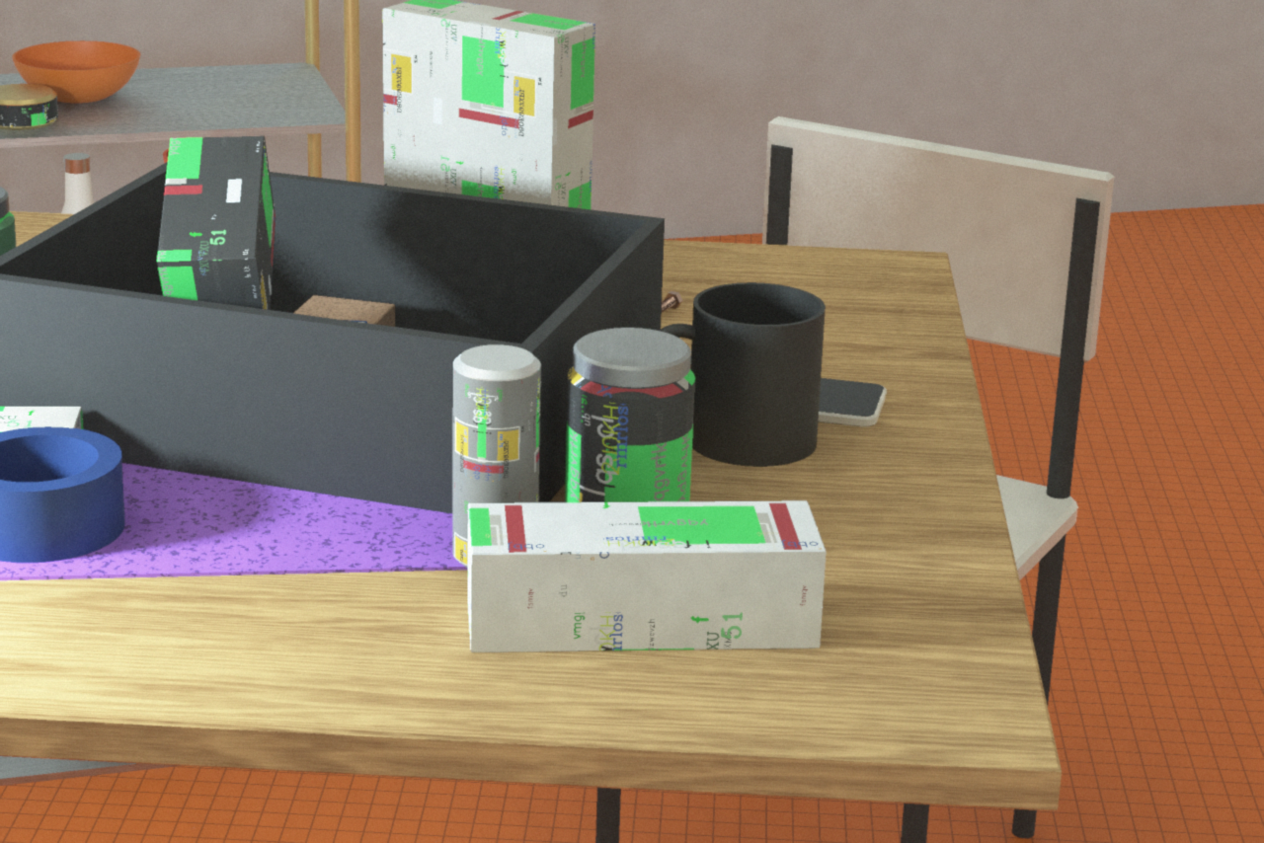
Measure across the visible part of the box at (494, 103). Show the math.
True span ≈ 18.0 cm
Edges: (383, 101), (592, 106)
Apparent span = √((592 − 383)² + (106 − 101)²) = 209 px
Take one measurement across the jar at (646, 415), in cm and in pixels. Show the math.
True span ≈ 7.9 cm
Edges: (566, 414), (692, 417)
Apparent span = √((692 − 566)² + (417 − 414)²) = 126 px
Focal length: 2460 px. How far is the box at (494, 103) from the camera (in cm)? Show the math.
Distance = focal length × true span / apparent span = 2460 × 18.0 / 209 = 211.9 cm
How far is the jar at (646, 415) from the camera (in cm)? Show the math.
Distance = focal length × true span / apparent span = 2460 × 7.9 / 126 = 154.2 cm
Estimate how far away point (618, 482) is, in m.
1.554
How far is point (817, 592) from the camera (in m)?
1.431
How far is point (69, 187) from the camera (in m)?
2.891
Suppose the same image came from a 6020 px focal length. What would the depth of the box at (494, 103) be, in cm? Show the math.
Distance = focal length × true span / apparent span = 6020 × 18.0 / 209 = 518.5 cm
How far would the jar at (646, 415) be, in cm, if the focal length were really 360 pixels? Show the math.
Distance = focal length × true span / apparent span = 360 × 7.9 / 126 = 22.6 cm
